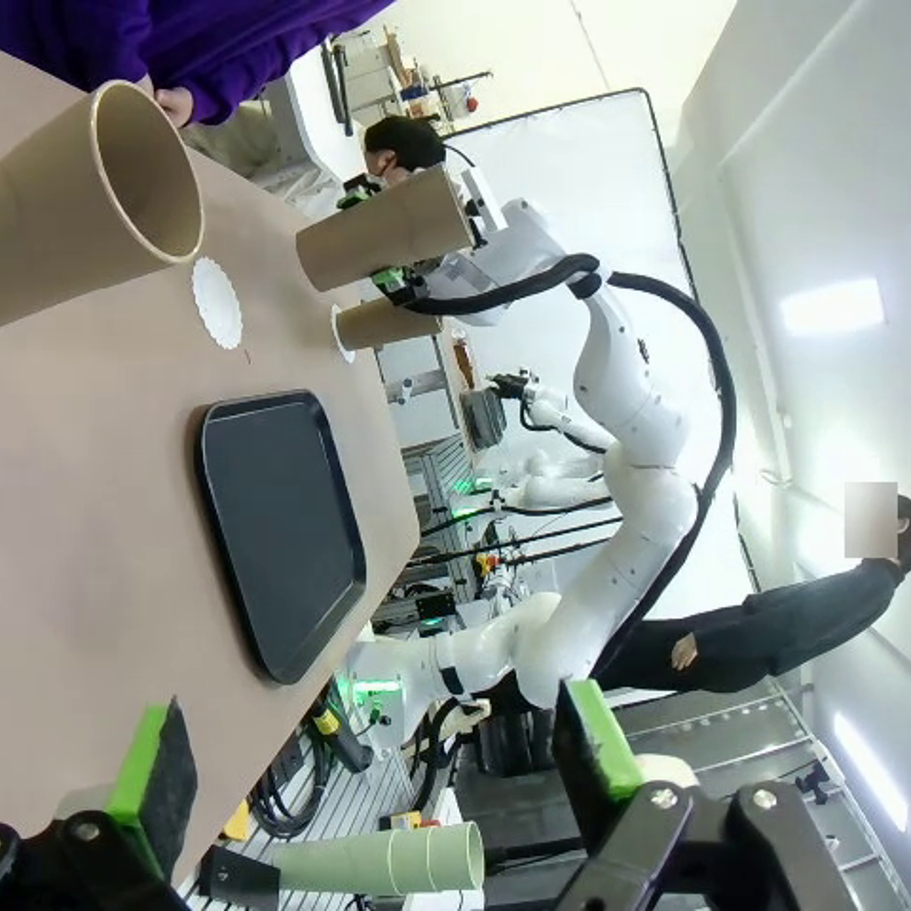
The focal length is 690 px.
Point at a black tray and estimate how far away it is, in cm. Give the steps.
Pixel: (270, 473)
Edges: (248, 399), (320, 649)
Span in pixels = √((320 − 248)² + (649 − 399)²) = 260 px
Physical span ≈ 26.2 cm
Distance = focal length × physical span ÷ span in pixels = 690 × 26.2 ÷ 260 = 69.5 cm
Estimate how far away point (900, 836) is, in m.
2.186
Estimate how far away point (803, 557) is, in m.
3.274
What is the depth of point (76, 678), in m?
0.358
